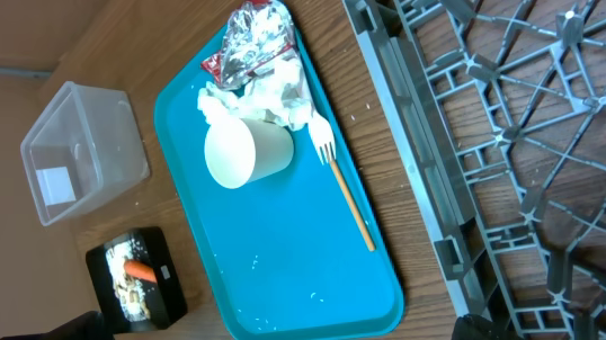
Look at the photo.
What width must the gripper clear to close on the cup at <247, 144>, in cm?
About 7cm.
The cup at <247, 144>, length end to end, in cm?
About 10cm.
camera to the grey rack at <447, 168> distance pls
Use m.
About 0.29m.
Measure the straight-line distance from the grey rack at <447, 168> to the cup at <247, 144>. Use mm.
About 187mm.
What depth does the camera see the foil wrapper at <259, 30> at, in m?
About 0.40m.
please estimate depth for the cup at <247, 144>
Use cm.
About 37cm.
